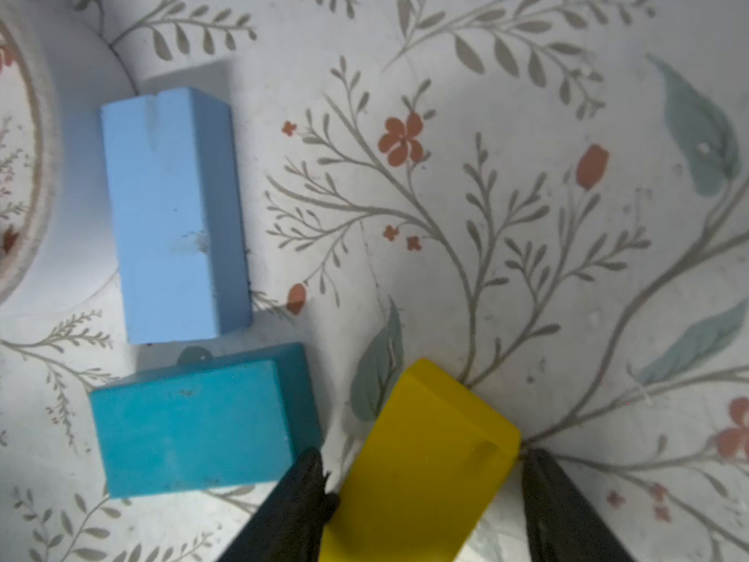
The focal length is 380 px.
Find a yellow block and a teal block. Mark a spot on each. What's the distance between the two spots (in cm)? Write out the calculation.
Yellow block: pixel (436, 460), depth ≈ 8.3 cm
Teal block: pixel (216, 422), depth ≈ 9.8 cm
Gap across the image ≈ 5.7 cm
Depth gap = 9.8 - 8.3 = 1.5 cm
Straight-line distance = √(gap across the image² + depth gap²) = √(5.7² + 1.5²) = 5.9 cm
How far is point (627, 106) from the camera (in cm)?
9.0
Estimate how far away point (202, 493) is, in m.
0.117
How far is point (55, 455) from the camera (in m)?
0.128
